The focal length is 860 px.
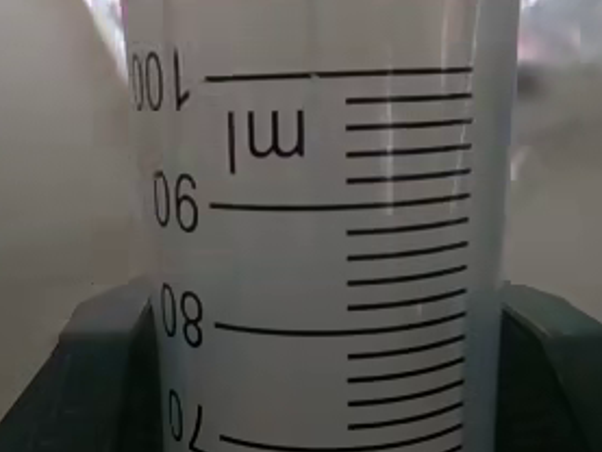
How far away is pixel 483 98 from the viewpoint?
0.08 metres

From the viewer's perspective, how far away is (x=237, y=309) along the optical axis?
0.08 metres

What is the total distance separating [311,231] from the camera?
72 mm

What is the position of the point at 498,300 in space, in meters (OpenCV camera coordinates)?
(0.019, 0.007, 0.083)

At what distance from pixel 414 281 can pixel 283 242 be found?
0.038ft

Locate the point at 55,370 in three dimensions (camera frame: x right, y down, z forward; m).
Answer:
(-0.022, 0.013, 0.075)

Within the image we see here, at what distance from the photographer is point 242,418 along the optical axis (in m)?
0.08

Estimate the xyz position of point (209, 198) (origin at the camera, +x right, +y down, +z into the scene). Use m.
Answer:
(-0.008, -0.002, 0.075)

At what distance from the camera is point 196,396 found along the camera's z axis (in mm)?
79

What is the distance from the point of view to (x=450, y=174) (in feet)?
0.24

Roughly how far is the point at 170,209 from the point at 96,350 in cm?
1.5

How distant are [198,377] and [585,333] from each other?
0.118 feet

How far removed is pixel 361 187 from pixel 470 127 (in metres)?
0.01

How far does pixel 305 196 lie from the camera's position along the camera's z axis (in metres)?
0.07

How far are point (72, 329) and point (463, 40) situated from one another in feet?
0.15

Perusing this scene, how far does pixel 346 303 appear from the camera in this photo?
0.07 m

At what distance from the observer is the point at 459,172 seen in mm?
75
